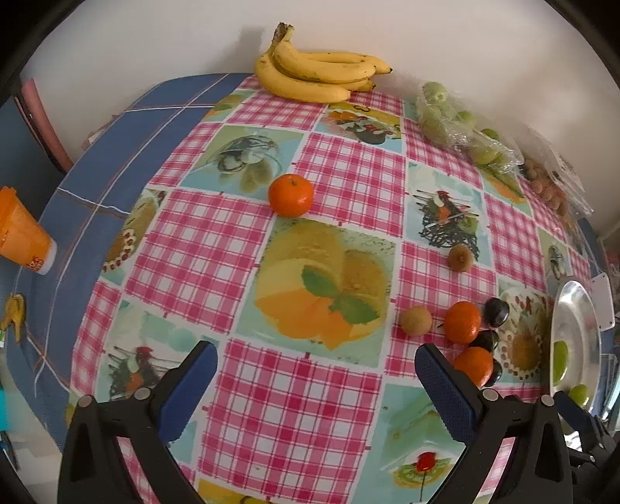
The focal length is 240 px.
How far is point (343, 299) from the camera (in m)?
0.186
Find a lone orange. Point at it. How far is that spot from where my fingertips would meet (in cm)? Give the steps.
Where the fingertips would meet: pixel (313, 334), depth ~ 13.1 cm
Lone orange: pixel (291, 195), depth ~ 18.4 cm
Ahead = object depth - fingertip depth = 18.4 - 13.1 = 5.3 cm
Right of the fingertips ~ -1.8 cm
Down from the fingertips ~ -9.7 cm
Distance = sqrt(ahead**2 + right**2 + down**2) = sqrt(5.3**2 + (-1.8)**2 + (-9.7)**2) = 11.2 cm
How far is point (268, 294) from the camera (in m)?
0.183
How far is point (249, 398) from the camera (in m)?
0.151
